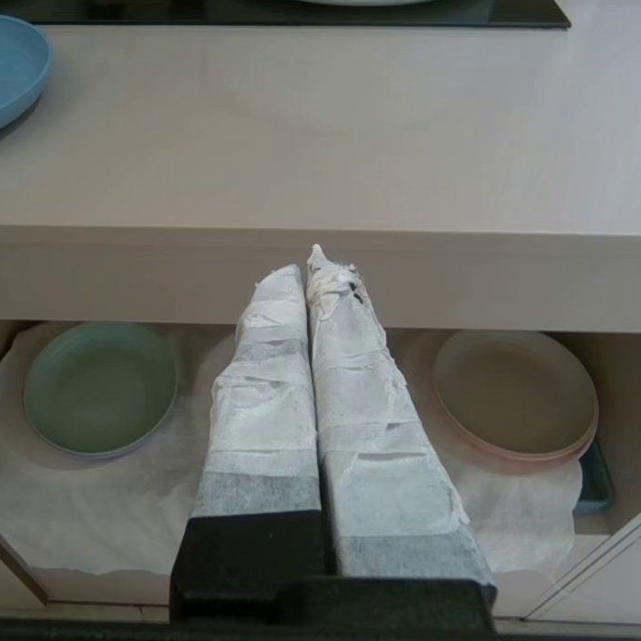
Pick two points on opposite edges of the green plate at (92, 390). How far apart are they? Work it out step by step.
True span ≈ 19.0 cm
Opposite edges: (24, 390), (176, 390)
Span in the image = 176 - 24 = 152 px
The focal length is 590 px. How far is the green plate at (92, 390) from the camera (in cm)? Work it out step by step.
Distance from the camera = focal length × true span / span in the image = 590 × 19.0 / 152 = 73.8 cm
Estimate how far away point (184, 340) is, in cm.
80.2
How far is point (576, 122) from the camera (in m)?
0.401
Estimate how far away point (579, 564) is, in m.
0.777
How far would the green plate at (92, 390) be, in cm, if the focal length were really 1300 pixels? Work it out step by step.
Distance from the camera = focal length × true span / span in the image = 1300 × 19.0 / 152 = 162.5 cm
